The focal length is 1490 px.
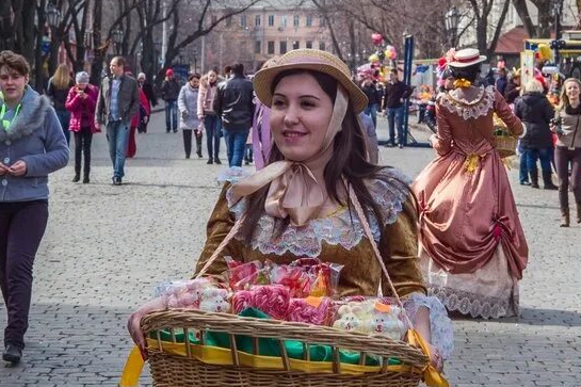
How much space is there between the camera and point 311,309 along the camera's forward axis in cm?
352

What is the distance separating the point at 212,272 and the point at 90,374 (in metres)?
4.33

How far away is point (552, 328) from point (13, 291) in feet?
11.8

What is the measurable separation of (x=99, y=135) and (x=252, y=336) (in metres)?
38.3

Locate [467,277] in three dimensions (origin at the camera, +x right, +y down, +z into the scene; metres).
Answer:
(1.22, 0.58, 10.29)

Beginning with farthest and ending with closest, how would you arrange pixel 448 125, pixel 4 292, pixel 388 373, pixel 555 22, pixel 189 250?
1. pixel 555 22
2. pixel 189 250
3. pixel 448 125
4. pixel 4 292
5. pixel 388 373

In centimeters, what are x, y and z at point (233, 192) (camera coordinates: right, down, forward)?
(-15, 0, 391)

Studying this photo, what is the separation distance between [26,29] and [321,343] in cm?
4118

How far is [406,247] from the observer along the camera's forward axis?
12.6 feet

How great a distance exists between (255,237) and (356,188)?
29 centimetres

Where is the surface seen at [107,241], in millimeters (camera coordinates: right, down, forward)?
(-1794, 468, 14670)

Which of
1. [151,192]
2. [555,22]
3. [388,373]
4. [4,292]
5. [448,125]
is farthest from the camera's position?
[555,22]

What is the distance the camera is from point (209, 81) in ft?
93.9

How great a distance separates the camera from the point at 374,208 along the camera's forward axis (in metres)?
3.83

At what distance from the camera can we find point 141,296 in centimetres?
1085

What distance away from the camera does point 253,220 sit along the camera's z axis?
3845 millimetres

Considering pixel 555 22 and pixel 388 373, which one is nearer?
pixel 388 373

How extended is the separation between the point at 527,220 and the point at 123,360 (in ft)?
32.5

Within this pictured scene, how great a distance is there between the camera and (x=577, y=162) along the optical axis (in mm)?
16893

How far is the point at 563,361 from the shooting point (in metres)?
8.61

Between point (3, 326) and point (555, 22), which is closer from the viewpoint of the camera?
point (3, 326)

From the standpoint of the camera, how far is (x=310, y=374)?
330 cm

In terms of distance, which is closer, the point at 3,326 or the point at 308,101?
the point at 308,101
